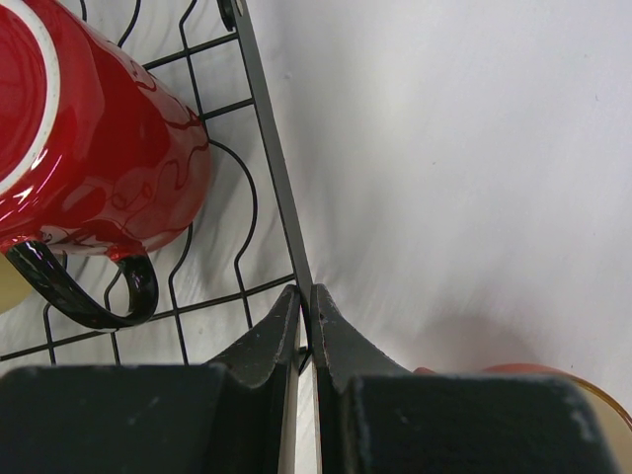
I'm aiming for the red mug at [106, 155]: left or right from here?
left
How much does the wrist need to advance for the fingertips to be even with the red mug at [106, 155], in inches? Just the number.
0.6
